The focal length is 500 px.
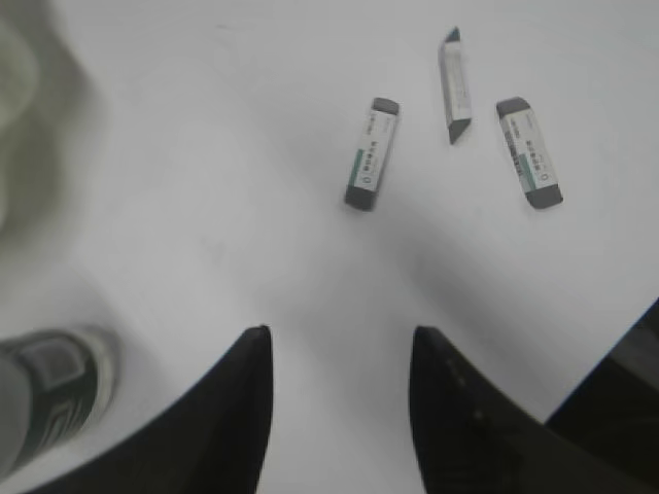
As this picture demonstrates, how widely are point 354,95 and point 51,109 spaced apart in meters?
0.173

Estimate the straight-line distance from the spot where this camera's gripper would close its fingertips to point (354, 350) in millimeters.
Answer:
155

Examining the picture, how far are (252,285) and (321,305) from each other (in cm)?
3.9

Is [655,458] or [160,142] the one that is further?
[655,458]

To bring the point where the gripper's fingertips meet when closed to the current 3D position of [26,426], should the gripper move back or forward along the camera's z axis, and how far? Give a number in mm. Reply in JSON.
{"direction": "forward", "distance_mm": 71}

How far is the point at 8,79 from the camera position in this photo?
24.5 centimetres

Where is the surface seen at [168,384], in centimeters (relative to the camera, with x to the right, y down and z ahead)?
(-8.7, 8.3, 27.3)

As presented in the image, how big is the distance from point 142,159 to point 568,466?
27.0 centimetres

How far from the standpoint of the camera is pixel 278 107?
0.289m

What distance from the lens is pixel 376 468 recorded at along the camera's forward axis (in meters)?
0.265

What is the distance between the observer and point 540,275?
273 mm

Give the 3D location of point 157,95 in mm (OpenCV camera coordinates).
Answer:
(-99, -77, 292)

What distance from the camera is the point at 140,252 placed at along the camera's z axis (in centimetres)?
28.2

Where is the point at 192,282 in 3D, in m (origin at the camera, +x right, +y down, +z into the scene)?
(-0.076, 0.029, 0.279)

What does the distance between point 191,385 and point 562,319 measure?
20.1 centimetres

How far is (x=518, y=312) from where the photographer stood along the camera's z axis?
272 millimetres

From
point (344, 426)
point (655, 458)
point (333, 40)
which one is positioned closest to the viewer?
point (344, 426)

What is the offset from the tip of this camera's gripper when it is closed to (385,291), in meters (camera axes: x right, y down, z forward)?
(0.028, -0.001, 0.155)

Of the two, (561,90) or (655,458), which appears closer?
(561,90)

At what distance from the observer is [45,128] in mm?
291

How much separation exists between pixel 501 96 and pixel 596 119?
53mm

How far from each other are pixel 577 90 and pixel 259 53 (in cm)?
18.0

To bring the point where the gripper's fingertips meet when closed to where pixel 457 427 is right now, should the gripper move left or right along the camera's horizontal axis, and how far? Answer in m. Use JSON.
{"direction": "right", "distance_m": 0.018}

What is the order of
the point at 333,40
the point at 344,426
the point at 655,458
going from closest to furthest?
1. the point at 344,426
2. the point at 333,40
3. the point at 655,458

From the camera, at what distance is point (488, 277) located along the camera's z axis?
274 millimetres

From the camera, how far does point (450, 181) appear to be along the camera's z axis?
0.281 metres
